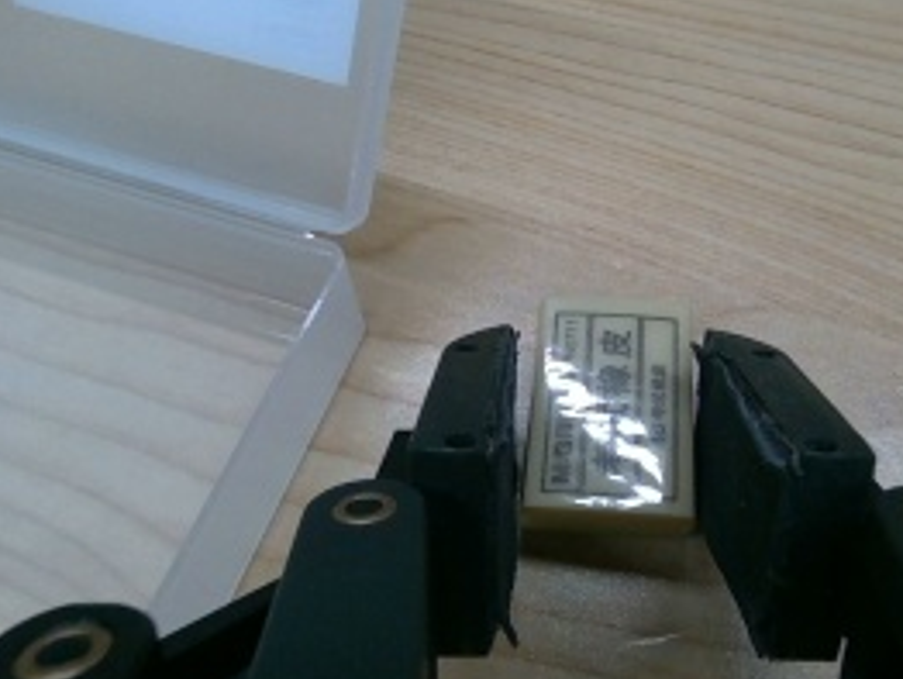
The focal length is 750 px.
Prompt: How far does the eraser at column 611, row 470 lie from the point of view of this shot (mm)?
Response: Roughly 90 mm

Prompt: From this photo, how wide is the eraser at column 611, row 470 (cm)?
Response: Roughly 2.0 cm

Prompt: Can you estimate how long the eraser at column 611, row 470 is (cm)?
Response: Roughly 3.1 cm

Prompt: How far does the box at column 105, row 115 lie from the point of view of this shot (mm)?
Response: Roughly 115 mm

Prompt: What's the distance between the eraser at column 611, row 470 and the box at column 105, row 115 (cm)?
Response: Roughly 9.5 cm

